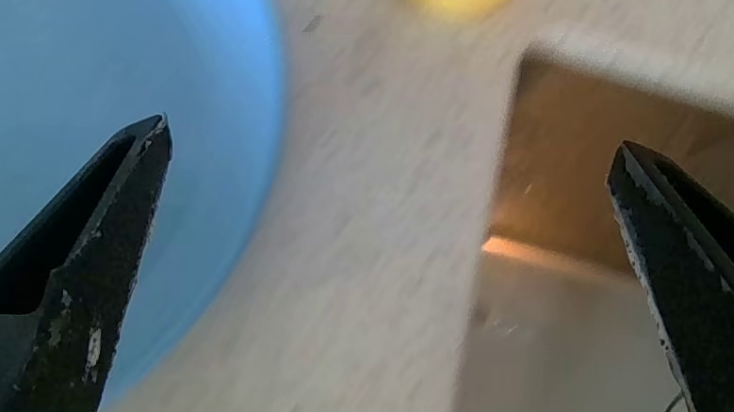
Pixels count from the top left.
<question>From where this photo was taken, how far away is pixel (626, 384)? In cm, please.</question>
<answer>Approximately 40.5 centimeters.</answer>
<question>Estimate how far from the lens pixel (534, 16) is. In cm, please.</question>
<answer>Approximately 22.9 centimeters.</answer>
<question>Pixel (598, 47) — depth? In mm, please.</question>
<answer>Approximately 230 millimeters.</answer>
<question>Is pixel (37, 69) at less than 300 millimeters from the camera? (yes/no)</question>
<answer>Yes.</answer>
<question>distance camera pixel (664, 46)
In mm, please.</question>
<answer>Approximately 235 millimeters.</answer>
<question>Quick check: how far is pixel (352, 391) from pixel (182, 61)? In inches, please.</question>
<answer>Approximately 4.4 inches.</answer>
